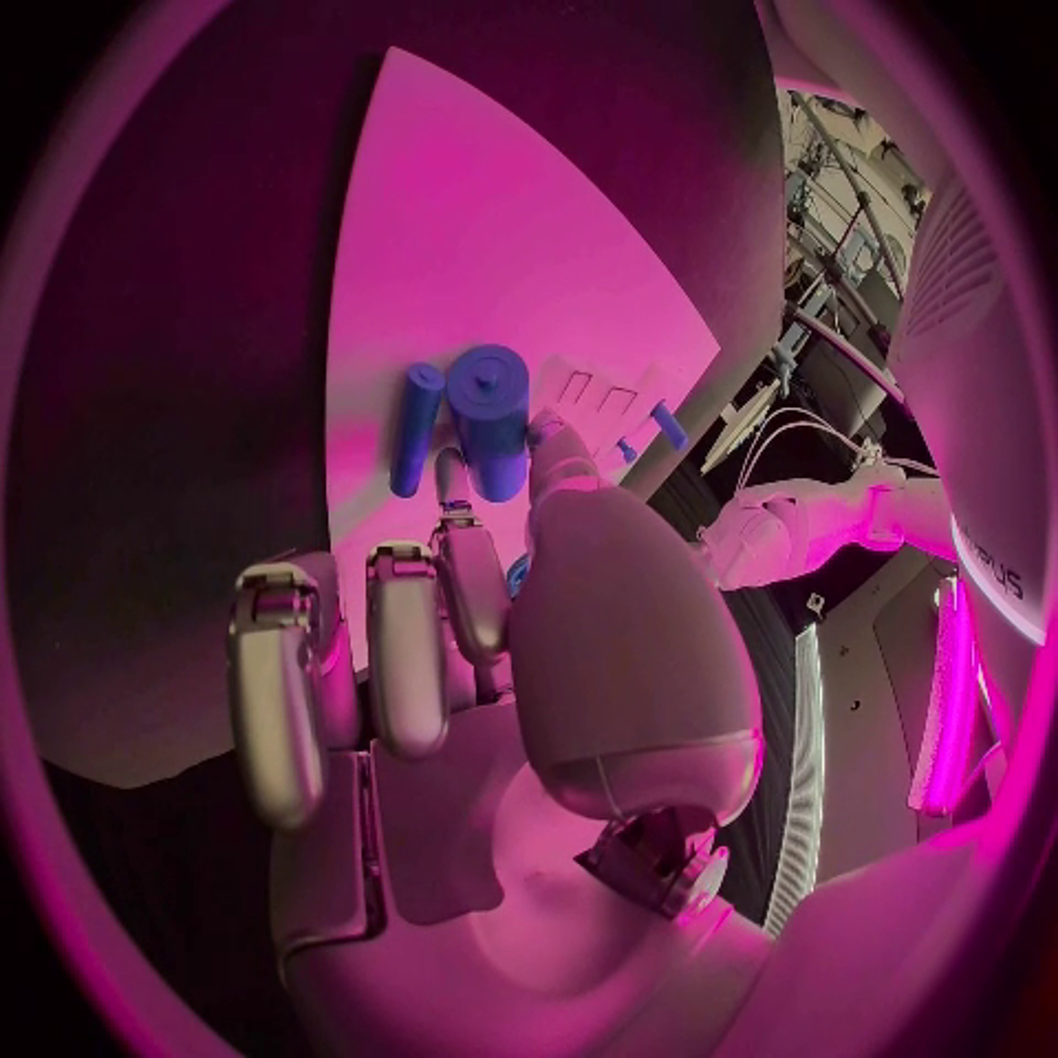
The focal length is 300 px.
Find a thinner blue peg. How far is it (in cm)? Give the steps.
Position in the image: (417, 430)
Opposite edges: (405, 497), (427, 365)
Apparent size = √((427 − 405)² + (497 − 365)²) = 134 px
Actual size ≈ 4.9 cm
Distance from the camera = focal length × actual size ÷ apparent size = 300 × 4.9 ÷ 134 = 11.0 cm
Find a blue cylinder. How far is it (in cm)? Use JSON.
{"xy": [490, 417], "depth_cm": 11.3}
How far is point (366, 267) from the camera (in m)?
0.07
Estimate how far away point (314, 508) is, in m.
0.12
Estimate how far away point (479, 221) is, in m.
0.08
